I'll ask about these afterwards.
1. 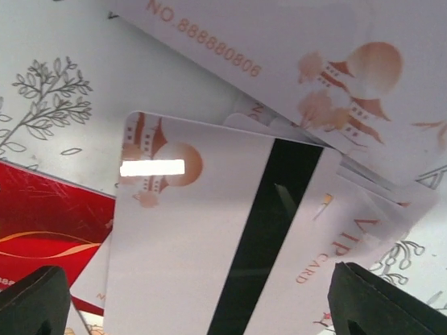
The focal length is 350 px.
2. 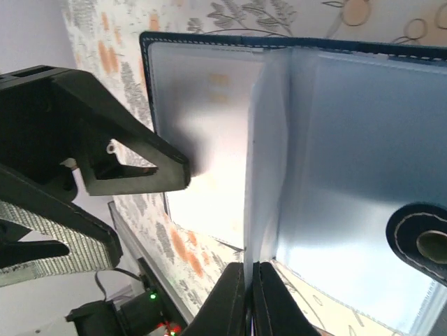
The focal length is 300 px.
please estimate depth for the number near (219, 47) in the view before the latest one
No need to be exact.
7 cm.

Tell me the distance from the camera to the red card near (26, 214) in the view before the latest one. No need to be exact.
I'd say 10 cm.

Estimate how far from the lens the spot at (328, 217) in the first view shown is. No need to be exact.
I'd say 10 cm.

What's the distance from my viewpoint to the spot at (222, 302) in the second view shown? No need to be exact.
Its depth is about 7 cm.

